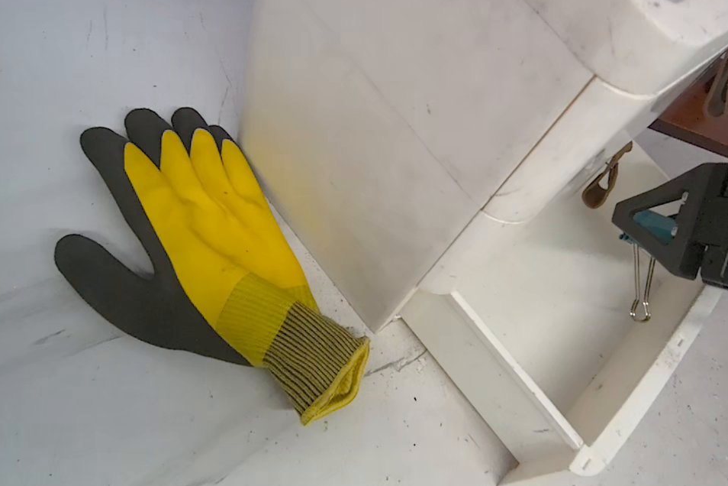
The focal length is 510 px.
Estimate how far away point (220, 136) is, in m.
0.369
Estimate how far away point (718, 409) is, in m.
0.443
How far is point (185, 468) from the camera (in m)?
0.294
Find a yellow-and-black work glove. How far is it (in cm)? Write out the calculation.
Position in the image: (224, 302)
Edge pixels: (123, 330), (277, 226)
Span in pixels = √((277 − 123)² + (330 − 226)²) = 186 px
Physical span ≈ 11.5 cm
Distance from the camera = focal length × physical span ÷ span in pixels = 510 × 11.5 ÷ 186 = 31.5 cm
